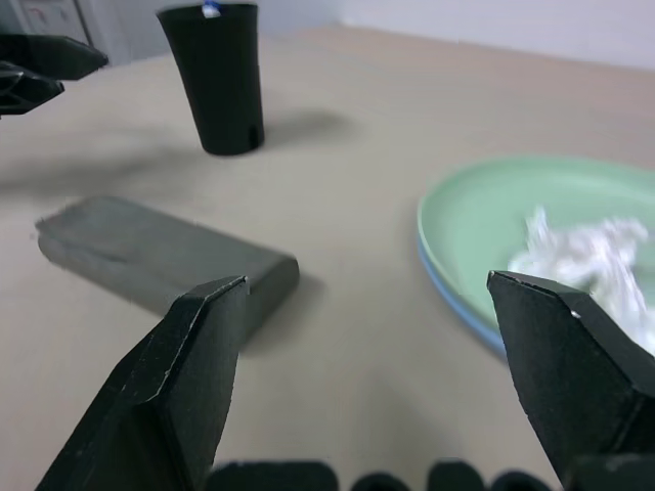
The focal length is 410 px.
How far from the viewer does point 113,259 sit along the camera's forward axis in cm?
21.5

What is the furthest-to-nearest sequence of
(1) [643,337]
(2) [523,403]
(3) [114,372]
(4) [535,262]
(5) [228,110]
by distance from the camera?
(5) [228,110]
(4) [535,262]
(1) [643,337]
(2) [523,403]
(3) [114,372]

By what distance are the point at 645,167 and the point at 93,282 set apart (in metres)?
0.41

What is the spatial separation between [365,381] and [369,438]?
26 millimetres

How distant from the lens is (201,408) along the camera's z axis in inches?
2.80

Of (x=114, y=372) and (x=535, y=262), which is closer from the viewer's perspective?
(x=114, y=372)

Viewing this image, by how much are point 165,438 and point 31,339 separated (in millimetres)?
197

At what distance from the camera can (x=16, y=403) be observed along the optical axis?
0.18 metres

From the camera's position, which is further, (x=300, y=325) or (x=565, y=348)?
(x=300, y=325)

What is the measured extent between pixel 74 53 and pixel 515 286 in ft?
1.07

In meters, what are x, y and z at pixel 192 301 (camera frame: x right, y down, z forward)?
(-0.025, 0.011, 0.078)

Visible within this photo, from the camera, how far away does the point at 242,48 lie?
30.9cm

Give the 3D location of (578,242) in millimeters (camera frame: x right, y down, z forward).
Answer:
(143, -2, 221)

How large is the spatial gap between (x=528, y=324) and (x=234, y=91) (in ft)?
0.98

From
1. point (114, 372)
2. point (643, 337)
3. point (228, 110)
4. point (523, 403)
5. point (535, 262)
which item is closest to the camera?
point (114, 372)

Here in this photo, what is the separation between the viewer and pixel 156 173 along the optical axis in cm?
34.6

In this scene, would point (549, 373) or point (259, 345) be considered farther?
point (259, 345)

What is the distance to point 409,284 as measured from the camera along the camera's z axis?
0.23 m

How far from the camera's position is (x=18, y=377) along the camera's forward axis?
190mm

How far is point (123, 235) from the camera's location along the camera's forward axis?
230mm

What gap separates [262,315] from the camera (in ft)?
0.66

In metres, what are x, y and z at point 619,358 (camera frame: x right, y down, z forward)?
(0.046, 0.017, 0.061)

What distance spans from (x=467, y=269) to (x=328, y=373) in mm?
99
